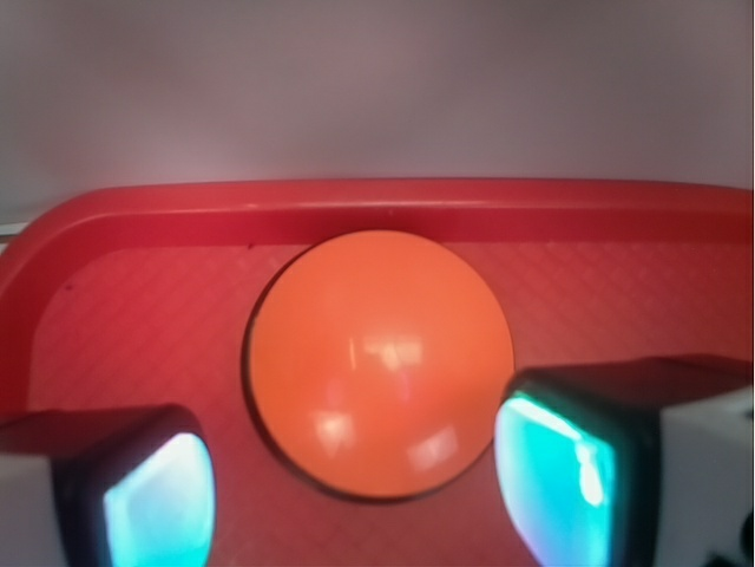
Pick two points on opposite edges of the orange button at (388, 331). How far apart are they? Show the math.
Actual span ≈ 6.9 cm
Opposite edges: (335, 488), (421, 238)
Span in the image = √((421 − 335)² + (488 − 238)²) = 264 px
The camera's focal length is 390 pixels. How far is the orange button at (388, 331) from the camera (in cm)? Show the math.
Distance = focal length × actual span / span in the image = 390 × 6.9 / 264 = 10.2 cm
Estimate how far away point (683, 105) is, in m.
0.11
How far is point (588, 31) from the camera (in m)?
0.09
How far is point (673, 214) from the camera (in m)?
0.14
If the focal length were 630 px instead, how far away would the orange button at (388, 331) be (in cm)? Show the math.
Distance = focal length × actual span / span in the image = 630 × 6.9 / 264 = 16.5 cm
